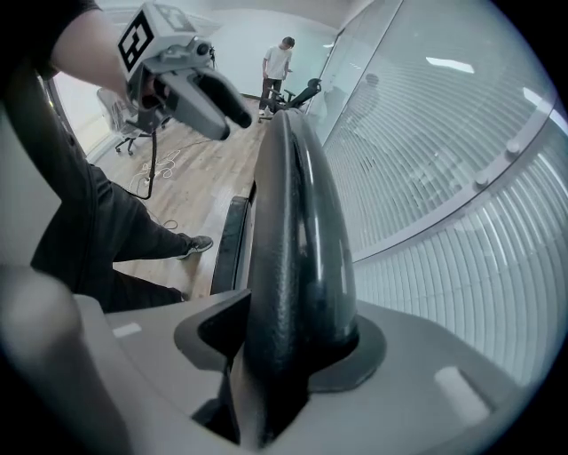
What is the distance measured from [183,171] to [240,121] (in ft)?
5.233

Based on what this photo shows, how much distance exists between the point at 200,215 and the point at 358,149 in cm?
128.0

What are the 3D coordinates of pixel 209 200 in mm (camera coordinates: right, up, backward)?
(-697, 244, -1147)

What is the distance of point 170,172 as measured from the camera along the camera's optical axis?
1.191 m

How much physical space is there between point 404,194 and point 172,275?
1.353 metres

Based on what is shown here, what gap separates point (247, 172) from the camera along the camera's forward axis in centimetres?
145.5

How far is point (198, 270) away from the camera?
83.4 centimetres

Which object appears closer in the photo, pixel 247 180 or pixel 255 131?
pixel 247 180

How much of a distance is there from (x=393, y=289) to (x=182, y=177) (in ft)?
6.027

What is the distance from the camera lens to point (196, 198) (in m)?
1.121

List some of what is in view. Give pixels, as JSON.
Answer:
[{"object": "office chair", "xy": [120, 110]}, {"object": "person", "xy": [278, 60]}]

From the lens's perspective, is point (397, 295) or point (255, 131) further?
point (255, 131)

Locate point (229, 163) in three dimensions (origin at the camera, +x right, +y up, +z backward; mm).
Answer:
(-658, 771, -1476)

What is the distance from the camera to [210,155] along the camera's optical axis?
1.481 m

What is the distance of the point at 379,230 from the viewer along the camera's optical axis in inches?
18.01

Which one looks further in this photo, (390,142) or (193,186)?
(193,186)

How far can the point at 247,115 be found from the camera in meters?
0.147

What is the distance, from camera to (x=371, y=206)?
52.6cm
